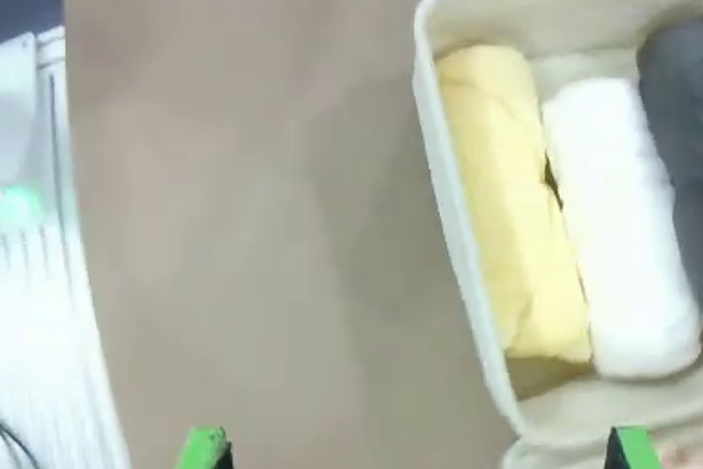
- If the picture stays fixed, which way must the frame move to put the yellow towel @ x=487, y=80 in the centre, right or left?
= right
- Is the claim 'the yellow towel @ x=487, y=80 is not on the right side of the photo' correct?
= no
